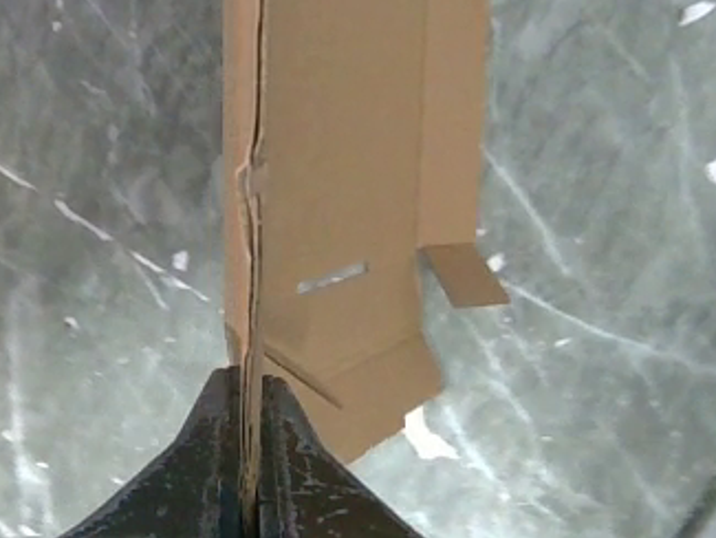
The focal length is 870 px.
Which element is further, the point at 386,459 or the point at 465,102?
the point at 386,459

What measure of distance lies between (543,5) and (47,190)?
239 millimetres

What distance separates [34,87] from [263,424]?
318 mm

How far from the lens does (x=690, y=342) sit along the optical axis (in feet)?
1.32

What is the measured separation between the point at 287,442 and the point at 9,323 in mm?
314

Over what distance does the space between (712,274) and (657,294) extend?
2.6 centimetres

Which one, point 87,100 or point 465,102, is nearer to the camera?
point 465,102

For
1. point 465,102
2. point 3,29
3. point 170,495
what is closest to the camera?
point 170,495

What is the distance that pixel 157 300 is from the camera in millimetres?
387

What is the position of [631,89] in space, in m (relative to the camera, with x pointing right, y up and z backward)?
(0.121, 0.080, -0.401)

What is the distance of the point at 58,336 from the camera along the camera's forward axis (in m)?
0.38

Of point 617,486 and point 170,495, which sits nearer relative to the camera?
point 170,495

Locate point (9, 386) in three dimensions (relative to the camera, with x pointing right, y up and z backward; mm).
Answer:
(-161, -54, -383)

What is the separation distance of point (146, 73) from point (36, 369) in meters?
0.14

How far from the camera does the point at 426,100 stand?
34.6cm

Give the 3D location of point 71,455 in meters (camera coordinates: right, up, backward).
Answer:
(-0.132, -0.086, -0.385)

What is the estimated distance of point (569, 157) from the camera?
399mm

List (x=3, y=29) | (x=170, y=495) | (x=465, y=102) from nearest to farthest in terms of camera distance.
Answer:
(x=170, y=495)
(x=465, y=102)
(x=3, y=29)

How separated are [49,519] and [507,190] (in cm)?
25.8

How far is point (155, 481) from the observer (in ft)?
0.30

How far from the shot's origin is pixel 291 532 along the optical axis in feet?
0.26

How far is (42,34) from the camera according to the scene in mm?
383

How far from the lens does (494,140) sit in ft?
1.30
